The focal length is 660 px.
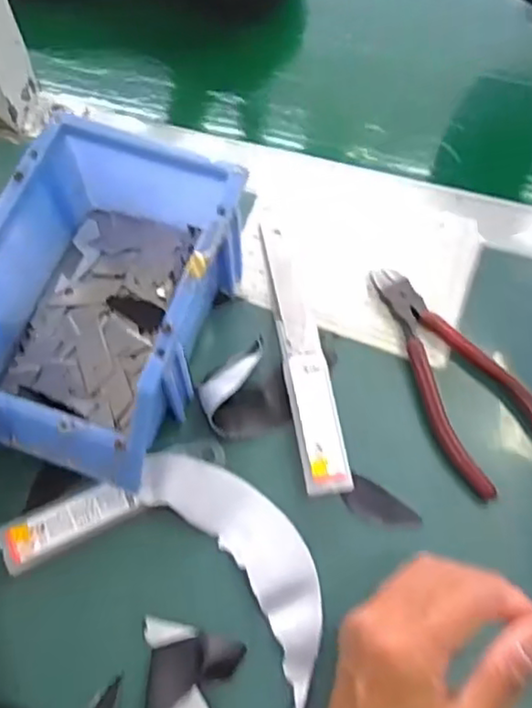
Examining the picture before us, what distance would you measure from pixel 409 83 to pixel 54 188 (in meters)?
0.392

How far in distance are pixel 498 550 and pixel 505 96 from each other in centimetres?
36.0

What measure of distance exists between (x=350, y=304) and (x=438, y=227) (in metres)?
0.086

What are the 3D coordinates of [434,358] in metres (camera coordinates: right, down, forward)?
(0.103, 0.003, 0.401)

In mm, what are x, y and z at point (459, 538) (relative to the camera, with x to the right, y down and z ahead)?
(108, 103, 358)

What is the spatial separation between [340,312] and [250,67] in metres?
0.287

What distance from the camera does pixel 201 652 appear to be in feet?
1.057

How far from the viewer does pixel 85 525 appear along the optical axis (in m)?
0.348

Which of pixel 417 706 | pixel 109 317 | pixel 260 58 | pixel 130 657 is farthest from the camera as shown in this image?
pixel 260 58

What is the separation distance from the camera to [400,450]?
0.379 m

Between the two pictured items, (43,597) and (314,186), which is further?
(314,186)

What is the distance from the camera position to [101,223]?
436 mm

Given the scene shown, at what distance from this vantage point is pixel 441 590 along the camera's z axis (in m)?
0.280

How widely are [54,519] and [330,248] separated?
23.8cm

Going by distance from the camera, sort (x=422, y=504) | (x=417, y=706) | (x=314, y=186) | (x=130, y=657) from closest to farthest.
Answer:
(x=417, y=706) → (x=130, y=657) → (x=422, y=504) → (x=314, y=186)

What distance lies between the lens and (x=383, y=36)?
61.8 centimetres

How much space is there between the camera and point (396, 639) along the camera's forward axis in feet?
0.866

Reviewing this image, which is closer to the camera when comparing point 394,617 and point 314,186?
point 394,617

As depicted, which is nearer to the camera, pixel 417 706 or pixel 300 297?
pixel 417 706

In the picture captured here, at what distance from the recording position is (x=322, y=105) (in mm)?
662

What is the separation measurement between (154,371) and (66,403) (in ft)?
0.292

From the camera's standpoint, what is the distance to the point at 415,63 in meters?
0.628

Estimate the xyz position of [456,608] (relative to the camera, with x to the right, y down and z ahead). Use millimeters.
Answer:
(80, 108, 268)
